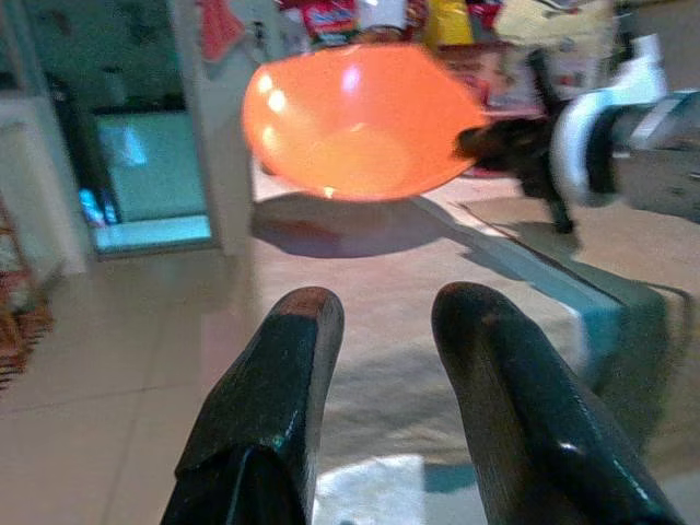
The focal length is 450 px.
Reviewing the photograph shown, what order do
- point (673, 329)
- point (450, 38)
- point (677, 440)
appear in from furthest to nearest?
1. point (450, 38)
2. point (677, 440)
3. point (673, 329)

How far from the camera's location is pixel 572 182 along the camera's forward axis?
0.780 ft

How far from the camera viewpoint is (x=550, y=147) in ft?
0.818

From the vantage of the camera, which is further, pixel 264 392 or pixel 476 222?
pixel 476 222

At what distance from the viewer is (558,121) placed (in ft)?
0.808

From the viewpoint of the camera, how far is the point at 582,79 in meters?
0.565

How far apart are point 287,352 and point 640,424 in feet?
1.165

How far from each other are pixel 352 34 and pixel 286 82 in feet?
0.742

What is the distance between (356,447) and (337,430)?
0.022 m

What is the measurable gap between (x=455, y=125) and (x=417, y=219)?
0.096m

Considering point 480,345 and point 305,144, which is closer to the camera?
point 480,345

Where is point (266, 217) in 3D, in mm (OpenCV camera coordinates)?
(-87, -47, 437)

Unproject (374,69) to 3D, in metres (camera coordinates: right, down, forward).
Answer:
(0.019, -0.178, 0.402)

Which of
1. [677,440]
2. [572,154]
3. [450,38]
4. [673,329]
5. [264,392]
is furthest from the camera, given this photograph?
[450,38]

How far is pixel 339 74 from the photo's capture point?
40.2cm

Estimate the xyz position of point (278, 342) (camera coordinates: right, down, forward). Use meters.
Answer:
(-0.012, 0.012, 0.070)

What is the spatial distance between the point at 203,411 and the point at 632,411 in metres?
0.345

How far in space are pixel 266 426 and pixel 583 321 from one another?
252 millimetres

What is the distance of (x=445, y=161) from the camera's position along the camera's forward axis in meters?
0.340

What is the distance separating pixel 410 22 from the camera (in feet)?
1.875

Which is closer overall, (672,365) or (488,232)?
(672,365)

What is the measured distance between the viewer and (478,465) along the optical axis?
81 millimetres

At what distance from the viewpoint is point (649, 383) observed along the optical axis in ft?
0.993
